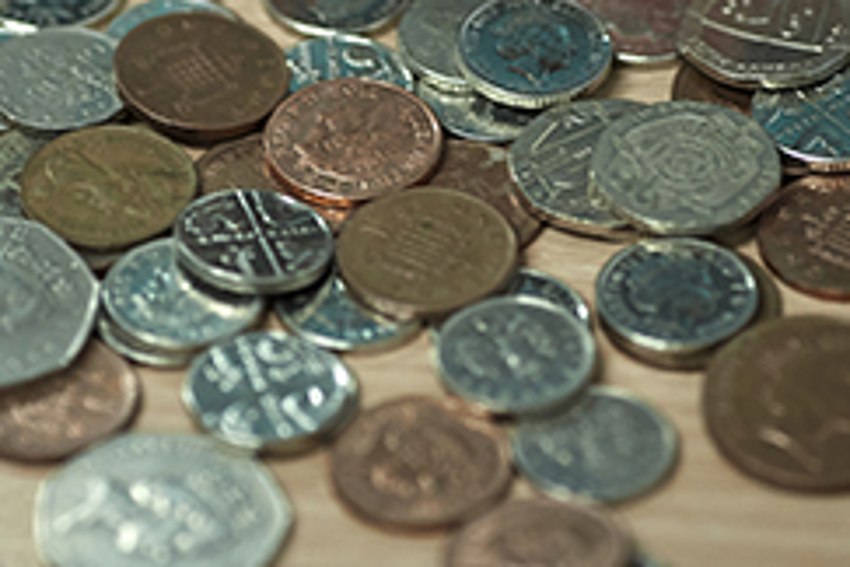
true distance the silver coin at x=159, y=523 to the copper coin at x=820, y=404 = 7 cm.
